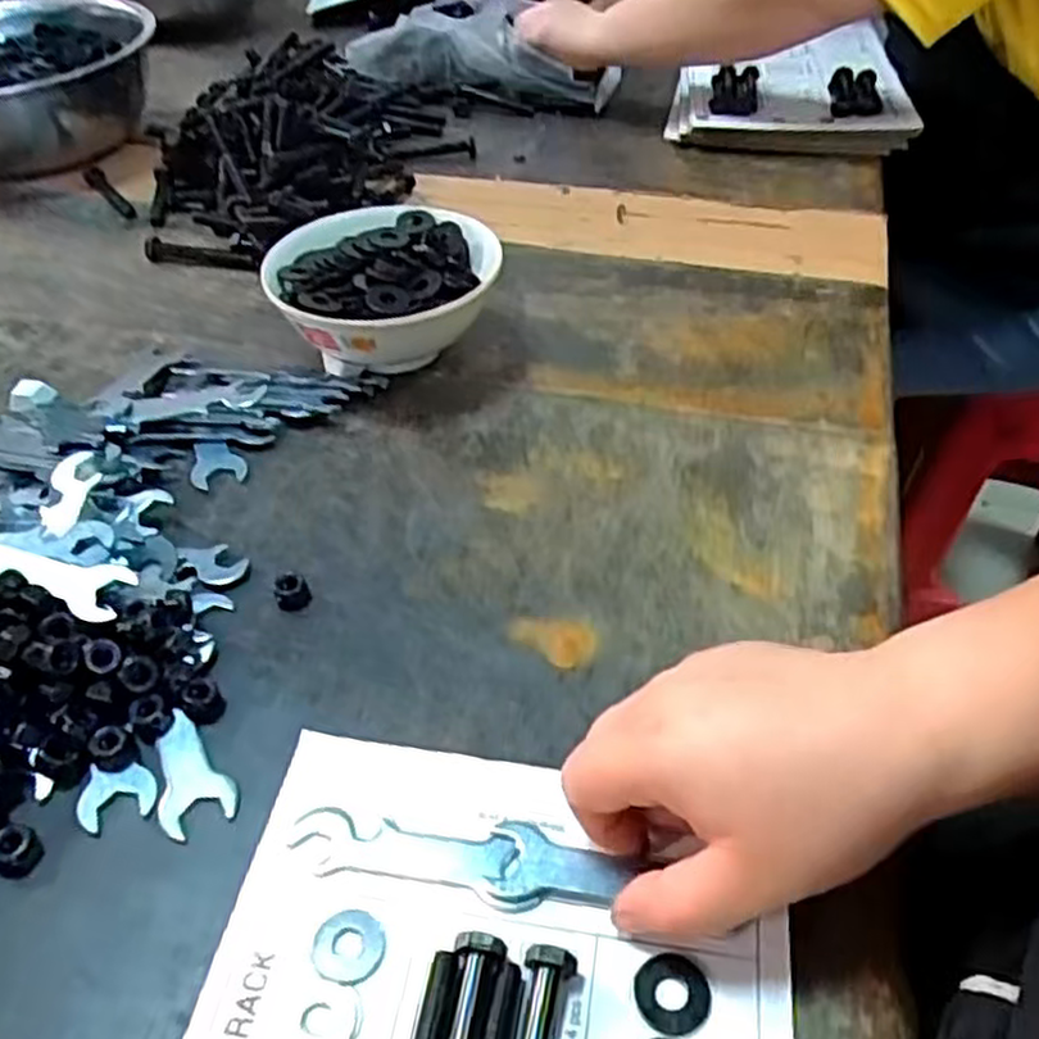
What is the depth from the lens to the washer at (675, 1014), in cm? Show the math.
Edges: (672, 953), (672, 1038)
True size parallel to the image plane ≈ 2.8 cm
Size in pixels = 1038 - 953 = 85 px
Focal length ≈ 920 px
Depth = focal length * true size / size in pixels = 920 * 2.8 / 85 = 30.3 cm
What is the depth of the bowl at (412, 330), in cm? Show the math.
Edges: (259, 268), (501, 268)
True size parallel to the image plane ≈ 14.9 cm
Size in pixels = 501 - 259 = 242 px
Depth = focal length * true size / size in pixels = 920 * 14.9 / 242 = 56.6 cm
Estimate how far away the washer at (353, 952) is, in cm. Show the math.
Edges: (312, 947), (386, 947)
True size parallel to the image plane ≈ 2.5 cm
Size in pixels = 386 - 312 = 74 px
Depth = focal length * true size / size in pixels = 920 * 2.5 / 74 = 31.1 cm
